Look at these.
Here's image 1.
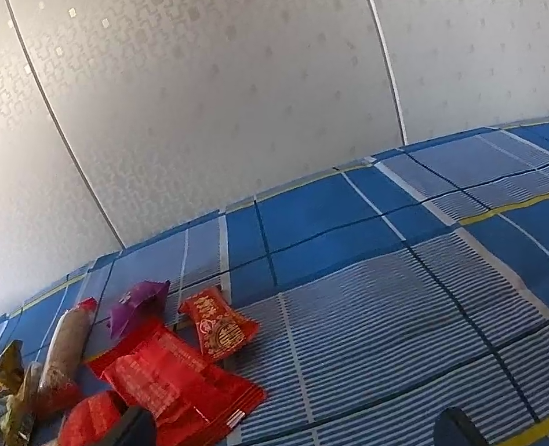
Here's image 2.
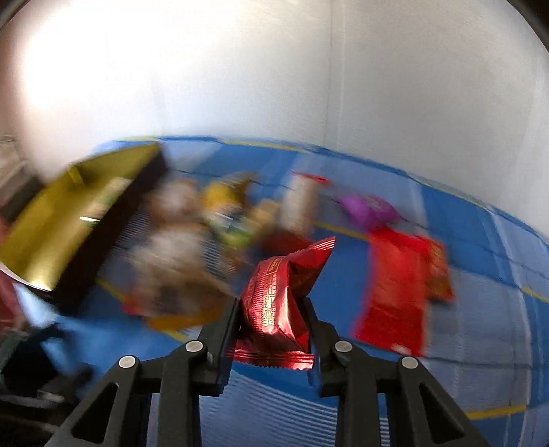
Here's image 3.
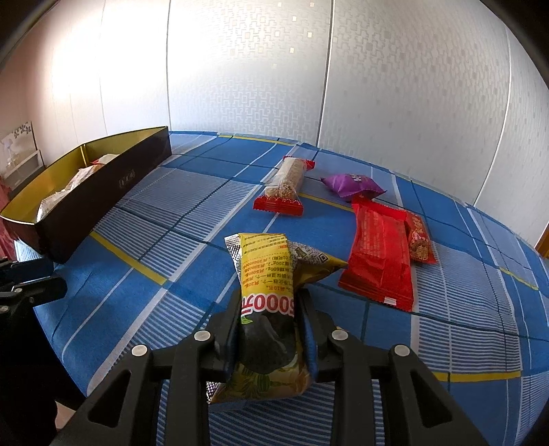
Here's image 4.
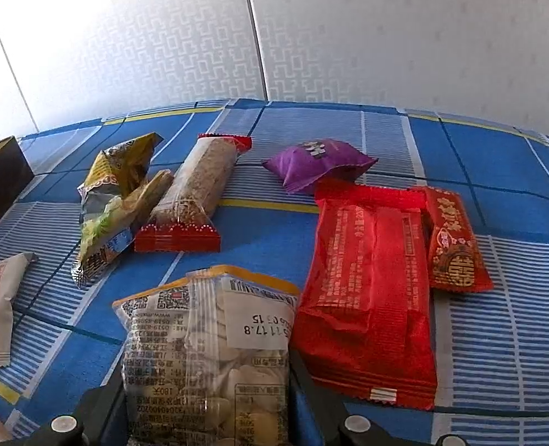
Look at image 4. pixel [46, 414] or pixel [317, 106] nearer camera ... Pixel [46, 414].
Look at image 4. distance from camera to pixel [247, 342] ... 9.7 centimetres.
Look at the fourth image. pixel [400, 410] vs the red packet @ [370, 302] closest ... Pixel [400, 410].
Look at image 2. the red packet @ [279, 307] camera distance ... 9.2 centimetres.
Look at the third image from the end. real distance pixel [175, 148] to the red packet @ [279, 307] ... 40.7 centimetres.
